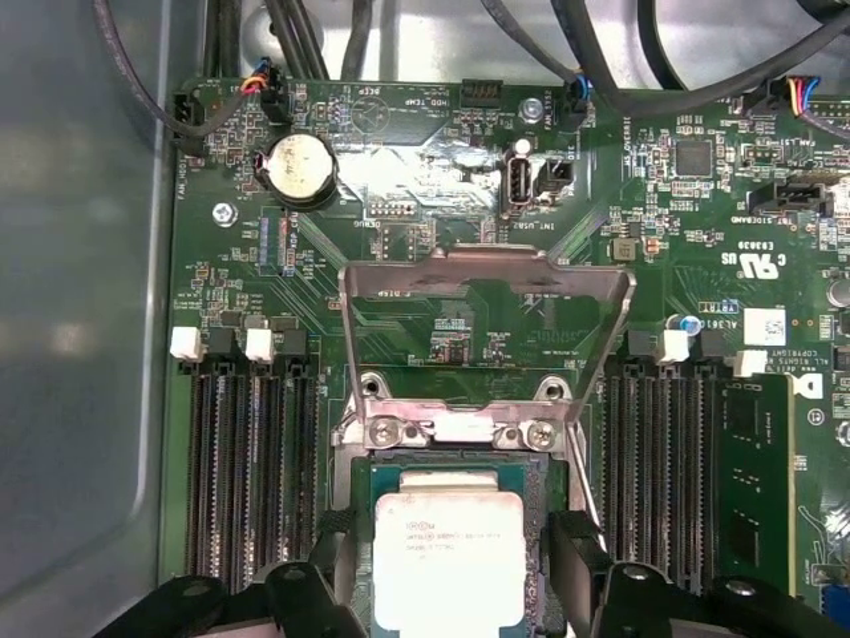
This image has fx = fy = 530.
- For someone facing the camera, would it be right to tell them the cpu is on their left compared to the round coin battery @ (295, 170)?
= yes
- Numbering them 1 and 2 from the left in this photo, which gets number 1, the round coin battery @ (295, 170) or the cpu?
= the round coin battery
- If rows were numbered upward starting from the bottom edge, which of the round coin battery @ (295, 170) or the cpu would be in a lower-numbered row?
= the cpu
